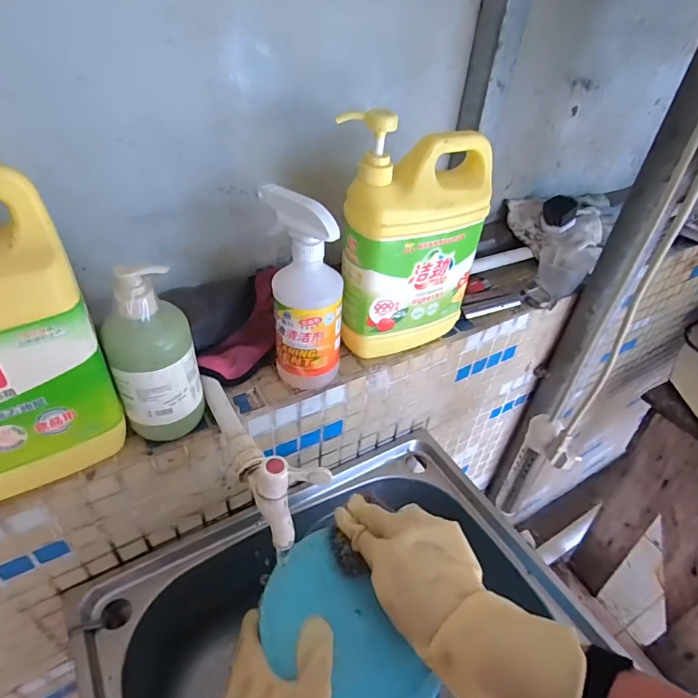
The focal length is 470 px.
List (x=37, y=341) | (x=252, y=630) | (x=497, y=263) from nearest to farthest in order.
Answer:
1. (x=37, y=341)
2. (x=252, y=630)
3. (x=497, y=263)

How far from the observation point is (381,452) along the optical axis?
694 millimetres

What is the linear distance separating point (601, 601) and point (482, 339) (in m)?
1.158

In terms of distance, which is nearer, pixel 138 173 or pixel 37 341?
pixel 37 341

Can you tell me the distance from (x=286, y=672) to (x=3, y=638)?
1.101 feet

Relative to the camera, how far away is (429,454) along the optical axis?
0.700 metres

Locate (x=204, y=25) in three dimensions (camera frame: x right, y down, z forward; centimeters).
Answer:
(-12.9, -29.1, 42.6)

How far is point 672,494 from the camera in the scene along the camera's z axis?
1.063 metres

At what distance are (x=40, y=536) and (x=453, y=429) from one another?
58.9cm

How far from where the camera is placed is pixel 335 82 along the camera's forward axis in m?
0.511

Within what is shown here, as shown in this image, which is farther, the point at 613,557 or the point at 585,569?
the point at 585,569

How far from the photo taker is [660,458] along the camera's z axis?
104.2 cm

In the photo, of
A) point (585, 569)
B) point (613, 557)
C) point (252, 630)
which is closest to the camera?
point (252, 630)

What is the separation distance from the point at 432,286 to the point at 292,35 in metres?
0.289

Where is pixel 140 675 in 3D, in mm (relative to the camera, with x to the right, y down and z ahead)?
(-240, 376, 546)

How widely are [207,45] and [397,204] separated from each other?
0.226m

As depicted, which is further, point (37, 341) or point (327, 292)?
point (327, 292)

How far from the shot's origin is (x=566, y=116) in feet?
2.464

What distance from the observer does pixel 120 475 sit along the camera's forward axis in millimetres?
456

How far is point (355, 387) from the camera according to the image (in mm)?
571

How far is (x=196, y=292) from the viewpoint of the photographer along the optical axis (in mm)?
548

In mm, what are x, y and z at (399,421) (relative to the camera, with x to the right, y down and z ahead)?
(72, 104, 681)

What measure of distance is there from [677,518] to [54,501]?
122.6 cm
